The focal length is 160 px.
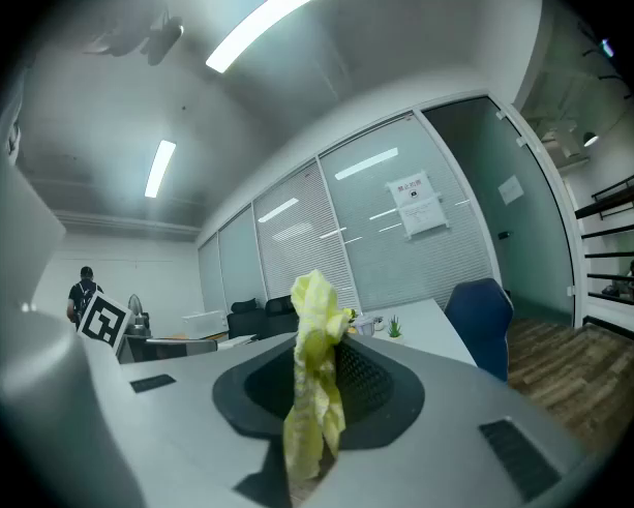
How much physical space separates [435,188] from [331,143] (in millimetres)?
1127

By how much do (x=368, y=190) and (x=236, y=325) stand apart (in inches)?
80.03

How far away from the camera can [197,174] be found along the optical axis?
206.4 cm

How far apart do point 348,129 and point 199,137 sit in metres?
2.02

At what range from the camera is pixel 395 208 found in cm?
115.7

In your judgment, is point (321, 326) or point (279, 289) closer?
point (321, 326)

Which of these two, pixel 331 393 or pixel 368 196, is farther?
pixel 368 196

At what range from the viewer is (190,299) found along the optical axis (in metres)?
2.72

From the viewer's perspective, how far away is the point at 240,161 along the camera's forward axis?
2.16 metres

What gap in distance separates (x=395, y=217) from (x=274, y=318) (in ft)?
4.58

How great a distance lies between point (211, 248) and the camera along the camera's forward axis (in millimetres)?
2759

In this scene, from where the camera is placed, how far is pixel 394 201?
116.0cm

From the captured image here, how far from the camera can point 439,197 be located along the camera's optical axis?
3.193 ft

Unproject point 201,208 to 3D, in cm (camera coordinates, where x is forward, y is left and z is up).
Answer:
(272.7, 237.5, 93.4)

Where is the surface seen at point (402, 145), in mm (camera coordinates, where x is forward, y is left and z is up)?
(1113, -754, 963)

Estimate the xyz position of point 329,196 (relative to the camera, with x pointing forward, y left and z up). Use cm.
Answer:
(146.8, -12.0, 56.6)

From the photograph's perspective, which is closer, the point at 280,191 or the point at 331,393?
the point at 331,393

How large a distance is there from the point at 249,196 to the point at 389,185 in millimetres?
1871

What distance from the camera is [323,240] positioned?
4.886ft

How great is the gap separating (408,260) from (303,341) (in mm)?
1235

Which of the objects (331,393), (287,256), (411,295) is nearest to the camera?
(331,393)

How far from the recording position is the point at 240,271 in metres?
2.17

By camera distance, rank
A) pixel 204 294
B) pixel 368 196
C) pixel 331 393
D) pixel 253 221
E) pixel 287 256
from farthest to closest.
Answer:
pixel 204 294 → pixel 253 221 → pixel 287 256 → pixel 368 196 → pixel 331 393
